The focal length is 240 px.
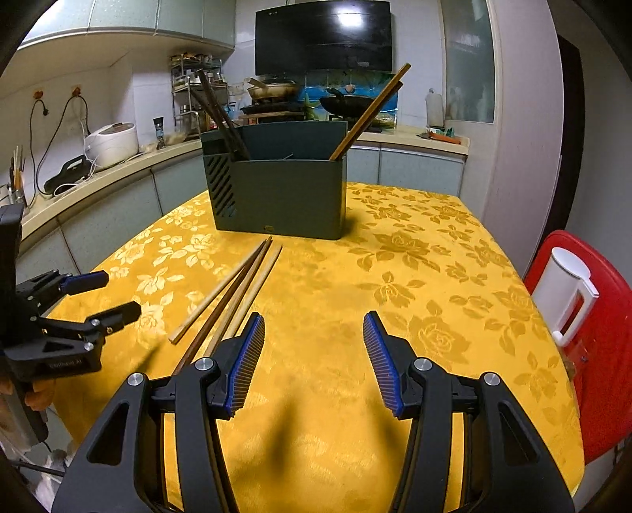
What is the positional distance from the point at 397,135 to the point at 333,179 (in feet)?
2.661

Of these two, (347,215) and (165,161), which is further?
(165,161)

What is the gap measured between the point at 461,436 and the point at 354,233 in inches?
11.81

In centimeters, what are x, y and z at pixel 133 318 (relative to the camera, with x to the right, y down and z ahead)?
(-15.0, 4.9, 15.7)

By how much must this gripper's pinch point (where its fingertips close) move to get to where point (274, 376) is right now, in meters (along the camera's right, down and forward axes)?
(-0.031, 0.054, 0.041)

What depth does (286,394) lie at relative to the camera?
0.516ft

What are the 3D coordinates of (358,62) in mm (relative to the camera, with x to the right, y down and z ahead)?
(259, -1133, 1039)

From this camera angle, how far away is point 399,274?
275 millimetres

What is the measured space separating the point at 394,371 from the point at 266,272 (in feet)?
0.731

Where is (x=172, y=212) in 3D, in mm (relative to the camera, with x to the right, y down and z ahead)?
(-316, -106, 474)

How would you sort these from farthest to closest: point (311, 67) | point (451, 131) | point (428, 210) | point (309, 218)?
point (311, 67) > point (451, 131) > point (428, 210) > point (309, 218)

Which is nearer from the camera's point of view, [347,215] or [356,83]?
[347,215]

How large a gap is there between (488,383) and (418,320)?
0.523 feet

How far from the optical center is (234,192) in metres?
0.340

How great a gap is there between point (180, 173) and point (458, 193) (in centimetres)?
123.2

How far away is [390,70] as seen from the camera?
1024 mm

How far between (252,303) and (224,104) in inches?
68.67

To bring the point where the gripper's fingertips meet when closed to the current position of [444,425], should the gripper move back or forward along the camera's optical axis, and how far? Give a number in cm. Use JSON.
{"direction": "back", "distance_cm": 8.1}

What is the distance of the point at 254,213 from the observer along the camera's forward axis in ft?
1.154

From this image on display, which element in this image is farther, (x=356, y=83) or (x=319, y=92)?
(x=319, y=92)

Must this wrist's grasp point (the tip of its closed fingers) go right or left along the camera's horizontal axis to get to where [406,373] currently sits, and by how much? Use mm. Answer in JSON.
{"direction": "right", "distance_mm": 32}

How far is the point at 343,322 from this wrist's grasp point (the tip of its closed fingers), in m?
0.094

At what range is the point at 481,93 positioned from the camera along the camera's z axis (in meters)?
0.610

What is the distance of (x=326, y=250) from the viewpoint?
12.71 inches

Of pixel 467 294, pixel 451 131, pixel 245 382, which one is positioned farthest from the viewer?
pixel 451 131

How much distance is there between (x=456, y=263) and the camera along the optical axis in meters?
0.291

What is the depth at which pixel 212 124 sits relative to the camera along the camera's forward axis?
4.203 feet
